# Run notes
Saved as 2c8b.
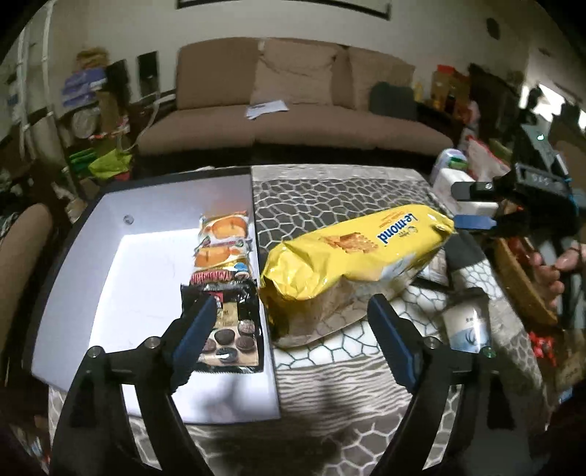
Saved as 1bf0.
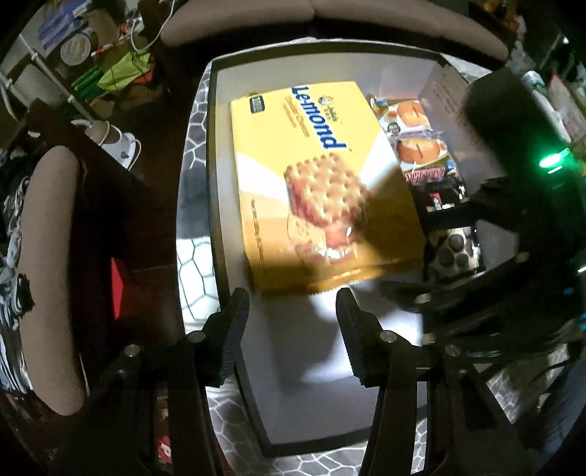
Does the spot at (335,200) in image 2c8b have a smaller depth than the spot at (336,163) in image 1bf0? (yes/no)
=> no
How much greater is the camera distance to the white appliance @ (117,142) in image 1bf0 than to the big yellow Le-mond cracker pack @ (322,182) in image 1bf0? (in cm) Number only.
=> 52.3
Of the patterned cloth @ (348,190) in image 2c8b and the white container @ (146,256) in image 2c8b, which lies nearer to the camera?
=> white container
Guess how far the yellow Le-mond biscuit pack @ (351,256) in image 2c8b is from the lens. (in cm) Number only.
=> 17.4
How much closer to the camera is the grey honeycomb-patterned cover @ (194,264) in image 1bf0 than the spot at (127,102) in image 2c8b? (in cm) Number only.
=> 98.5
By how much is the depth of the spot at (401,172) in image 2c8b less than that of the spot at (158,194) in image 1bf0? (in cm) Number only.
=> 9.6
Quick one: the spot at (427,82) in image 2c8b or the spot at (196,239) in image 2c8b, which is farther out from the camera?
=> spot at (427,82) in image 2c8b
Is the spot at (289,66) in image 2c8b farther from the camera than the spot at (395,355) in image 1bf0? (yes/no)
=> yes
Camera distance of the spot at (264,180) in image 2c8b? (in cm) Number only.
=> 53.8
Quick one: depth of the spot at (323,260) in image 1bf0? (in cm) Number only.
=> 16.9
